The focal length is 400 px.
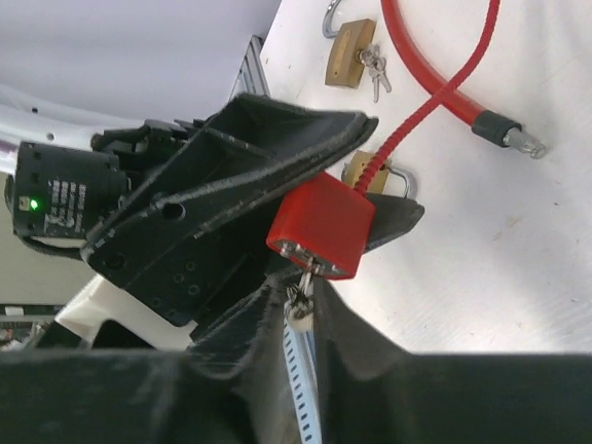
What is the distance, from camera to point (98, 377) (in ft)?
0.11

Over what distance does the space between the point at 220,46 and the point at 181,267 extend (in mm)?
687

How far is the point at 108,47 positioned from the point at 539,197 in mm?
750

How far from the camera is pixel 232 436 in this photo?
6.3 centimetres

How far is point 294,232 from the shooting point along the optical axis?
134mm

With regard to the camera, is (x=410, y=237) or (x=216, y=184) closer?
(x=216, y=184)

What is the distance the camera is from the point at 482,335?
252 millimetres

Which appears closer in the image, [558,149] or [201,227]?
[201,227]

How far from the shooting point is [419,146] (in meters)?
0.33

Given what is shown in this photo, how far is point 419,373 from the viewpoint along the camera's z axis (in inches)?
1.48

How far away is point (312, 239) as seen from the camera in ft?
0.44

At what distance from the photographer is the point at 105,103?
80.6 cm

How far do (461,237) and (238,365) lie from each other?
0.804 feet

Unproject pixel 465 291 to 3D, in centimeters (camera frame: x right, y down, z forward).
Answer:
(11.5, 4.7, 26.8)

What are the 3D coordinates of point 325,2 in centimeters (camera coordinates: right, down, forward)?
(3.7, -27.6, 50.8)

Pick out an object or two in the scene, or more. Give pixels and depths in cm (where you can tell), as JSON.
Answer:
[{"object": "key", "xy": [303, 286], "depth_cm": 14.2}, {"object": "red cable", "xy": [435, 76]}]

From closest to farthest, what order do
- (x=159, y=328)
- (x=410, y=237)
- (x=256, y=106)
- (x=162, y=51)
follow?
(x=256, y=106) → (x=159, y=328) → (x=410, y=237) → (x=162, y=51)
